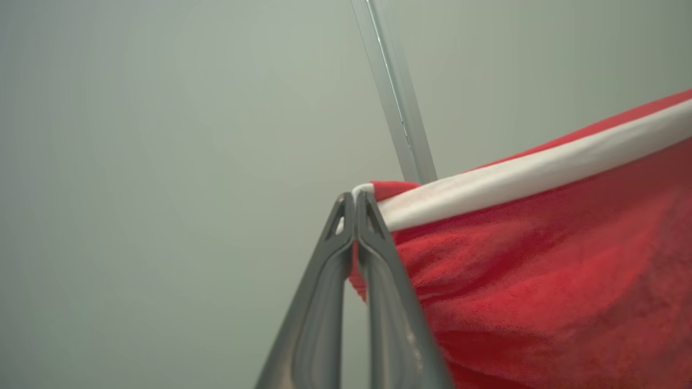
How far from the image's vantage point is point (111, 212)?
44.2 centimetres

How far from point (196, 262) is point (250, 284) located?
0.107 m

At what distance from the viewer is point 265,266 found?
1.643ft

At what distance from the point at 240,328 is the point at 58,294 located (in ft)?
1.149

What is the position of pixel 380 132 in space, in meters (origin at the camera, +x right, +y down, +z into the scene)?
(0.062, -0.098, 0.497)

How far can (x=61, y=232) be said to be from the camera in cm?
42.6

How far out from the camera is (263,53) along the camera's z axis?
45.5 cm

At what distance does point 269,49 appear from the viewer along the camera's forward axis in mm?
455

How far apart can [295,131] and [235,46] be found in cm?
17.4

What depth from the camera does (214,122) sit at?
459 mm

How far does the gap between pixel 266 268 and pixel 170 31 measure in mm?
446

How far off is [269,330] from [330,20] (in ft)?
1.953

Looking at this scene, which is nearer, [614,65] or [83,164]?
[83,164]

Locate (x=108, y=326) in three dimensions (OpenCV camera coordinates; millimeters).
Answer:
(-462, 276, 480)

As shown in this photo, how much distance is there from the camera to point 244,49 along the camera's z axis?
1.475 ft

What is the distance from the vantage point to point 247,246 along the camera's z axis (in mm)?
492

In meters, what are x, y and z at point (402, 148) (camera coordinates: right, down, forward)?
(0.106, -0.069, 0.505)

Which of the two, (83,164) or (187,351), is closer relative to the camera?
(83,164)

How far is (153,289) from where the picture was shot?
48.2 cm

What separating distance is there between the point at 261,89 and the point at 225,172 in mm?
162

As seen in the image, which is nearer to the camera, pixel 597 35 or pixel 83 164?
pixel 83 164
